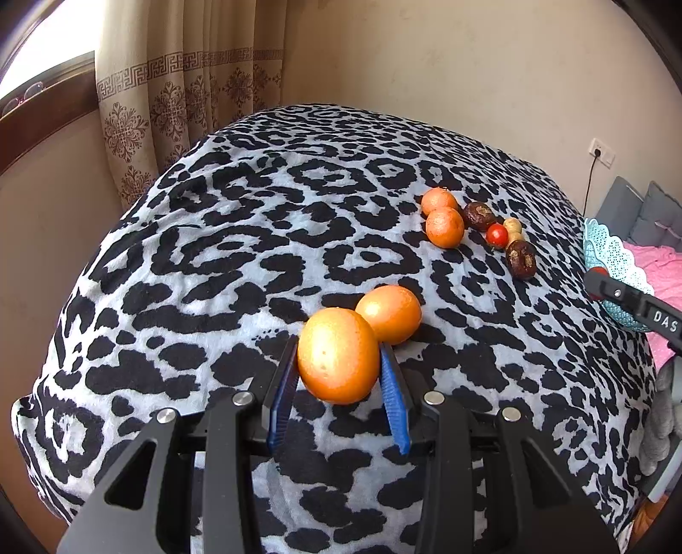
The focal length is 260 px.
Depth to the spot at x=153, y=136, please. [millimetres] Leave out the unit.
423

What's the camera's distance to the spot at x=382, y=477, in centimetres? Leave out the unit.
11.1

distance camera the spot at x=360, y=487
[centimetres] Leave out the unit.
10.6

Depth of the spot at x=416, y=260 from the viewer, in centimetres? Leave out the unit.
22.1

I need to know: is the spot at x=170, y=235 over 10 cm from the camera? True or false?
True

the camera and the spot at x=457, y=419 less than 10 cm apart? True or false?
True

